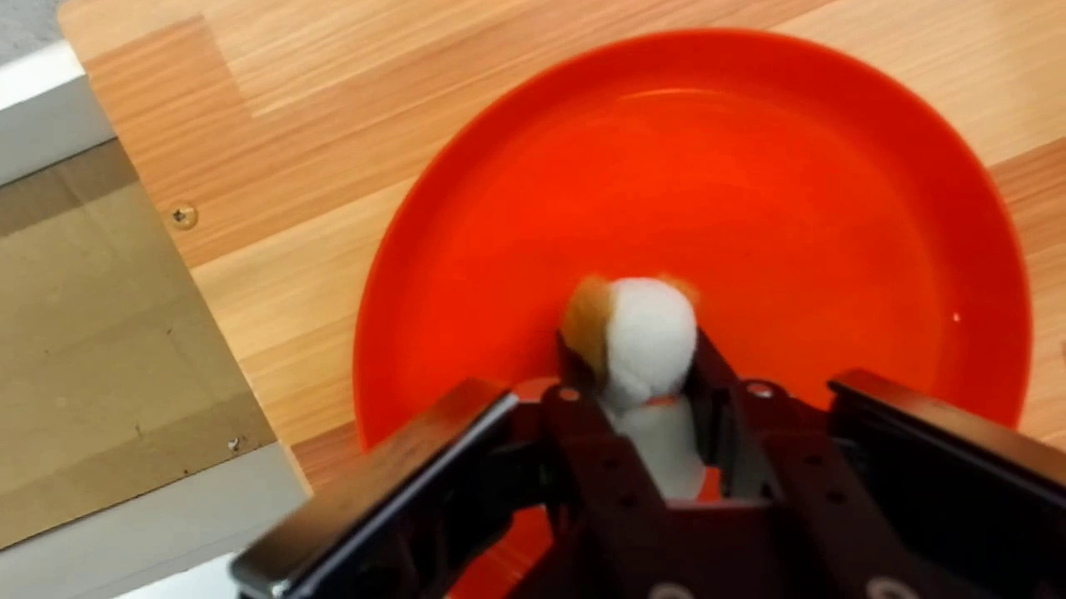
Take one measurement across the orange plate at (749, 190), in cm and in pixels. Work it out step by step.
Real size ≈ 16.8 cm
Edges: (379, 244), (1012, 222)
Size in the image = √((1012 − 379)² + (244 − 222)²) = 633 px
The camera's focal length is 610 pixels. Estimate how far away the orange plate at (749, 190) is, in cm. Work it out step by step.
Depth = focal length × real size ÷ size in the image = 610 × 16.8 ÷ 633 = 16.2 cm
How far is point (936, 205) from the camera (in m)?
0.17
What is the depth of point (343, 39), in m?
0.17
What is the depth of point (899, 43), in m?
0.17
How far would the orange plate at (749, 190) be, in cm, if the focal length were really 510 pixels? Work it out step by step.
Depth = focal length × real size ÷ size in the image = 510 × 16.8 ÷ 633 = 13.5 cm
